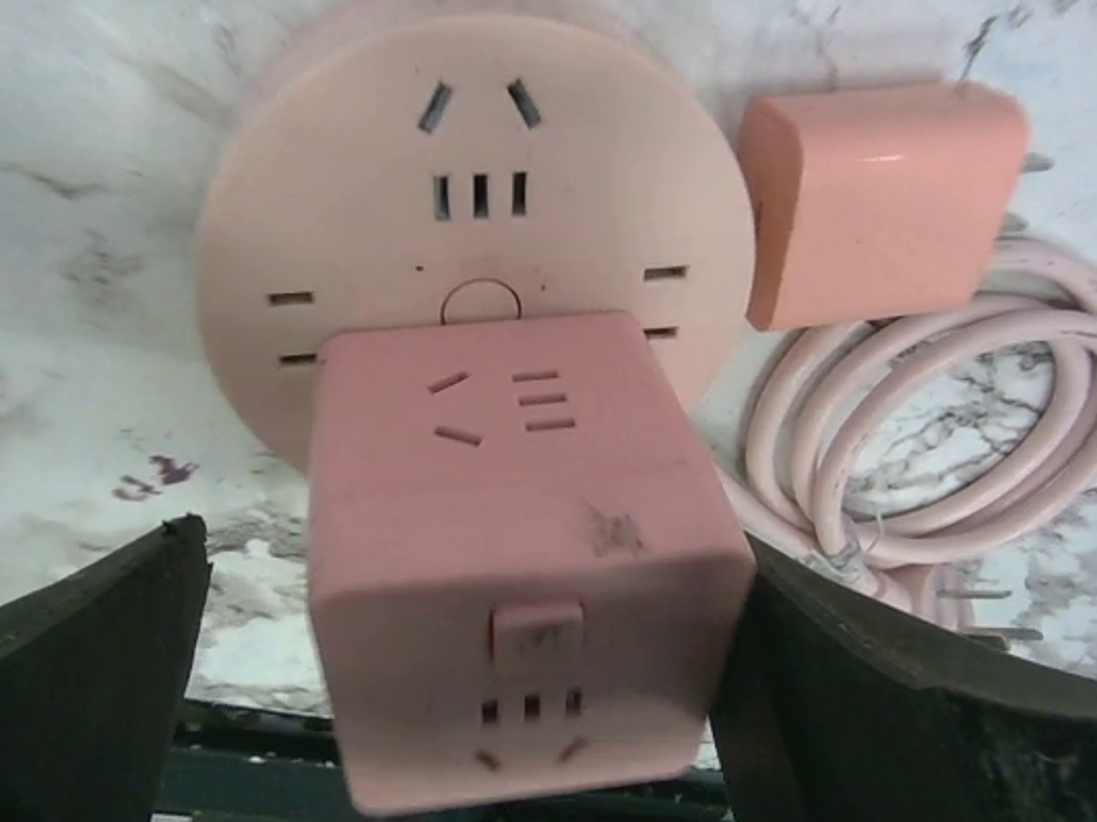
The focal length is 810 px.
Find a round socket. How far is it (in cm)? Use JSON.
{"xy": [476, 178], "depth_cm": 13.0}
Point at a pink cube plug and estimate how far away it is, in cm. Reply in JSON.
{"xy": [517, 531], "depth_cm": 10.6}
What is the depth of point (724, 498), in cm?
11.1
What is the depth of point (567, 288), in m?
0.145
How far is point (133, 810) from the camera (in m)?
0.116
